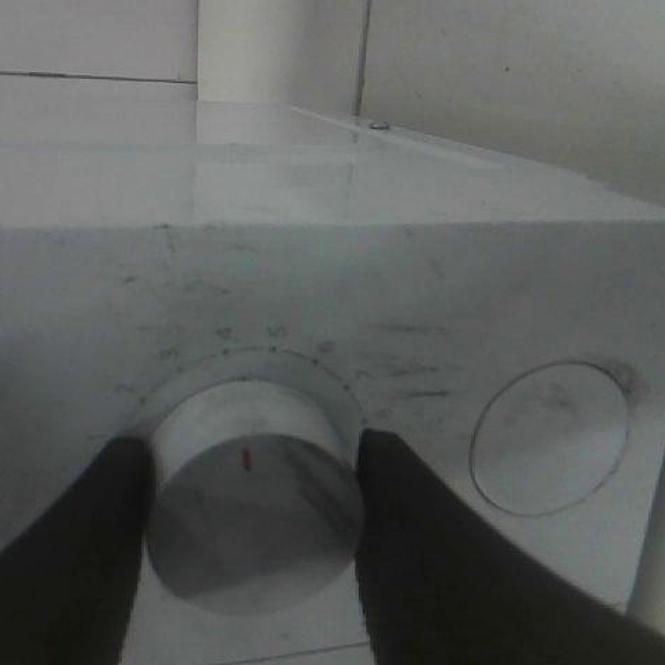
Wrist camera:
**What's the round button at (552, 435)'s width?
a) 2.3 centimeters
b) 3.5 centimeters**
b

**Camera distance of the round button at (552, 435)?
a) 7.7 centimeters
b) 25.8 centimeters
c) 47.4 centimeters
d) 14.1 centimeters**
d

